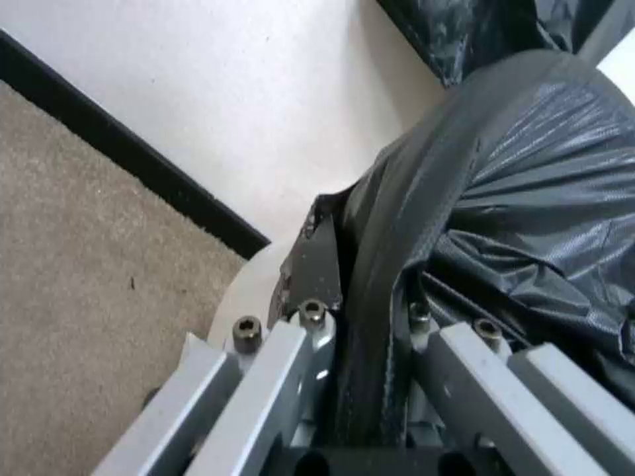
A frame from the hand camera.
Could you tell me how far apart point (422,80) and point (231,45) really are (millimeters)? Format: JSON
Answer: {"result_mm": 271}
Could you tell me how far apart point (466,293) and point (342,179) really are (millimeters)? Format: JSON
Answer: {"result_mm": 408}
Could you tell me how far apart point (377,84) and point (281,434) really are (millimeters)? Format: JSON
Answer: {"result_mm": 450}
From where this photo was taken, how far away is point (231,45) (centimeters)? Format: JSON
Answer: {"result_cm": 44.0}
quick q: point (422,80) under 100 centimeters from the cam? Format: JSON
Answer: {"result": true}
